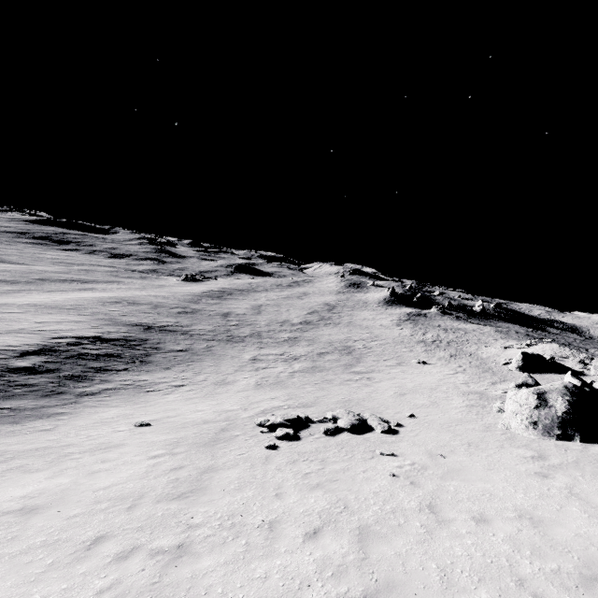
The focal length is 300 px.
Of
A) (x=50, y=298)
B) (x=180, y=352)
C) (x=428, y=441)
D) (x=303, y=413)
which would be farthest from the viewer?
(x=50, y=298)

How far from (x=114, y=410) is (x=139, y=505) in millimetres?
11468

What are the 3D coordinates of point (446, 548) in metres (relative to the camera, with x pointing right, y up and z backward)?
(3.16, -5.37, -6.42)

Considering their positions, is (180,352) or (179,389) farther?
(180,352)

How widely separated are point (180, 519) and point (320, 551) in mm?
3882

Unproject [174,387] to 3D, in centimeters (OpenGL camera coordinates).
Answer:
(-979, -693, -2347)

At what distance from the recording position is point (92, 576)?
240 inches

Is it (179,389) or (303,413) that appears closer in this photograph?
(303,413)

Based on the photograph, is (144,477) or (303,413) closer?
(144,477)

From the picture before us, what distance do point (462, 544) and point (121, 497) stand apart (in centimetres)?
936

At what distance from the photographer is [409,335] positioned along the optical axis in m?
52.4

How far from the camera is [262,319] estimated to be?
5938 centimetres

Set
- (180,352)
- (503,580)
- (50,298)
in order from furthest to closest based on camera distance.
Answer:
(50,298) → (180,352) → (503,580)

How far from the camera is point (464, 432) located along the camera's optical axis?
45.9 feet

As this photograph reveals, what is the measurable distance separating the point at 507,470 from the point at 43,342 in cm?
3389

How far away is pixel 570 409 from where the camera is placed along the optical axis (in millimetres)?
12945

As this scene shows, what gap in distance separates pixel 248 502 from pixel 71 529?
446 centimetres

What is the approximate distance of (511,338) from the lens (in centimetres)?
5578

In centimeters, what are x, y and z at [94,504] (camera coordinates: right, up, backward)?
(-601, -603, -880)

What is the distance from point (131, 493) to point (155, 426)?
672 cm

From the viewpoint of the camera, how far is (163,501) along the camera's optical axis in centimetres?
880

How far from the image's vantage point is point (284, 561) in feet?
20.6

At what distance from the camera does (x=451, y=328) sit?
6138cm
